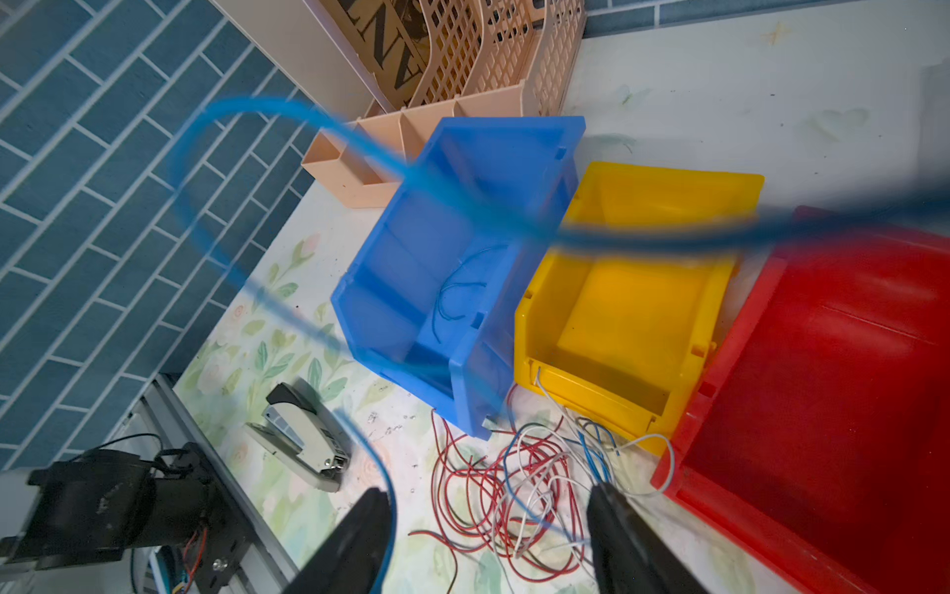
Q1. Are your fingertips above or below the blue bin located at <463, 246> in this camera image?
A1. Below

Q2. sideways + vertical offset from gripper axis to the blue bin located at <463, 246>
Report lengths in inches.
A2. Left by 0.9in, then down by 1.2in

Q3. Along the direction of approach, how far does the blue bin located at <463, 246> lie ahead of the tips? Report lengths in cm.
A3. 32.3cm

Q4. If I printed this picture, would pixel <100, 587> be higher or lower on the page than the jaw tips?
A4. Lower

